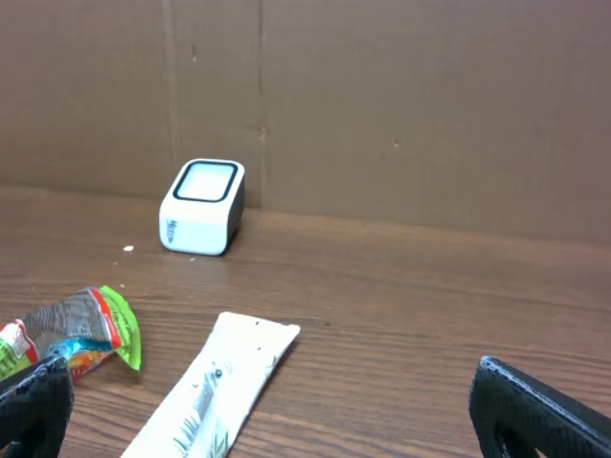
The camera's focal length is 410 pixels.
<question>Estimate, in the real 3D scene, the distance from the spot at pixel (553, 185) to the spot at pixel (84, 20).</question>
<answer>About 27.9 in.</answer>
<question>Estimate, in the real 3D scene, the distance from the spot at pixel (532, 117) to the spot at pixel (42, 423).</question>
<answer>About 24.3 in.</answer>
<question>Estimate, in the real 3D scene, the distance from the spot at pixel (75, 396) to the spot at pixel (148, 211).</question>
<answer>About 14.4 in.</answer>
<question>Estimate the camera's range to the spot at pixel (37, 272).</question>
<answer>About 17.9 in.</answer>
